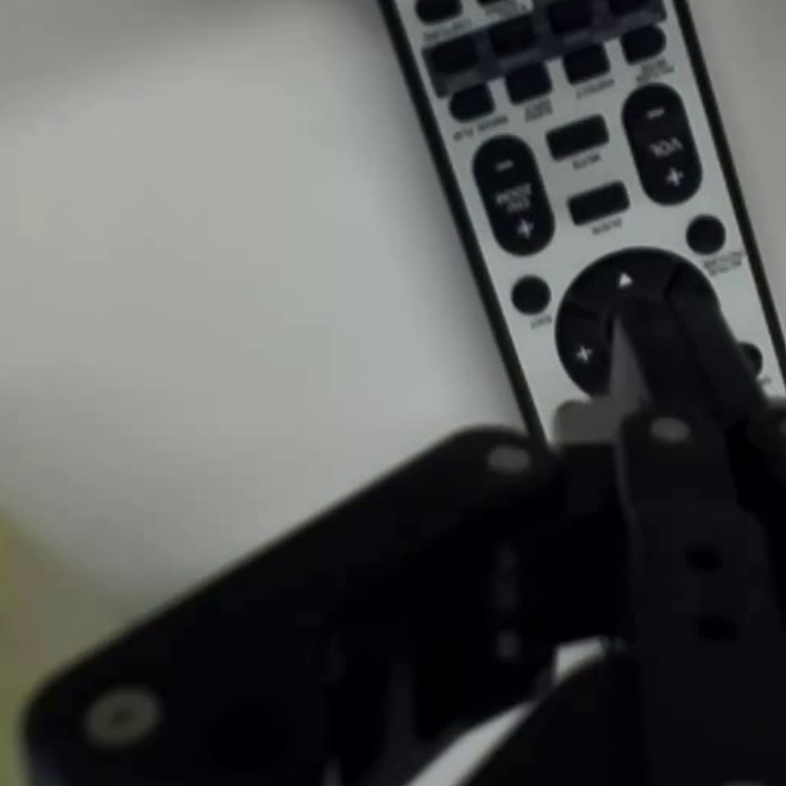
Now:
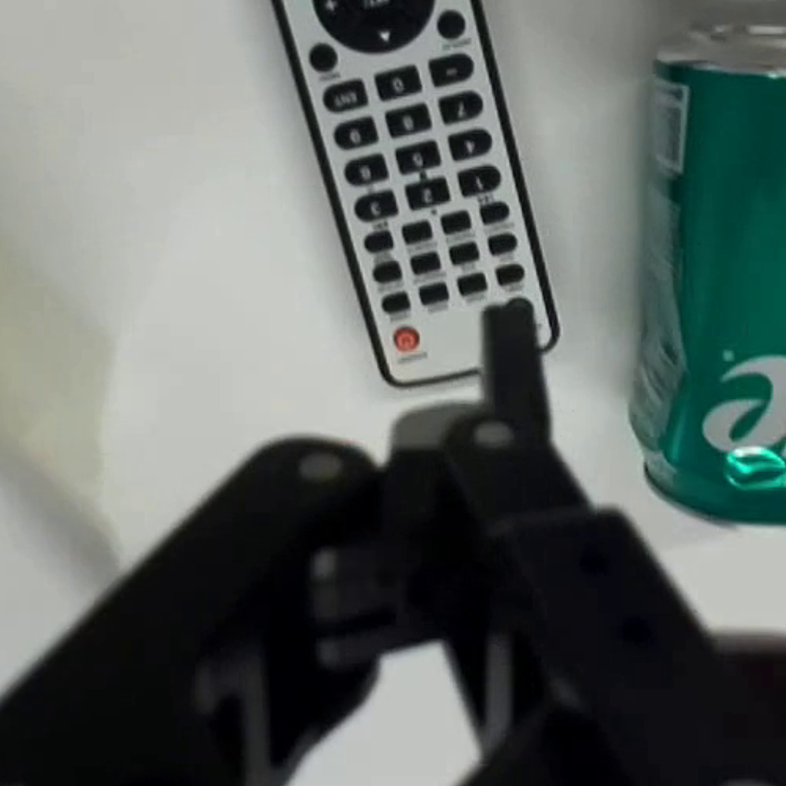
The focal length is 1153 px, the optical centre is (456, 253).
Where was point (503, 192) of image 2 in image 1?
out of view
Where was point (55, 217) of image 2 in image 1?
hidden
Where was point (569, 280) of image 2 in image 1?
out of view
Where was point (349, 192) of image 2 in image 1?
hidden
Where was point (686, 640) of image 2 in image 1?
on the gripper
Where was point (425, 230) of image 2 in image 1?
hidden
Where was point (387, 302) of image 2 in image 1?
hidden
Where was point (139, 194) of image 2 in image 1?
hidden
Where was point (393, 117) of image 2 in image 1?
hidden
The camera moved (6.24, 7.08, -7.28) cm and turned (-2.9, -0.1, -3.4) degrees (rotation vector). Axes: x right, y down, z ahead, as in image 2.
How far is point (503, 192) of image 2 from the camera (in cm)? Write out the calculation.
In image 1: out of view, so can't triangulate
Depth by eye ≈ 29.9 cm
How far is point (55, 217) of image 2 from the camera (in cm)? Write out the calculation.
In image 1: hidden, so can't triangulate
Depth by eye ≈ 31.1 cm
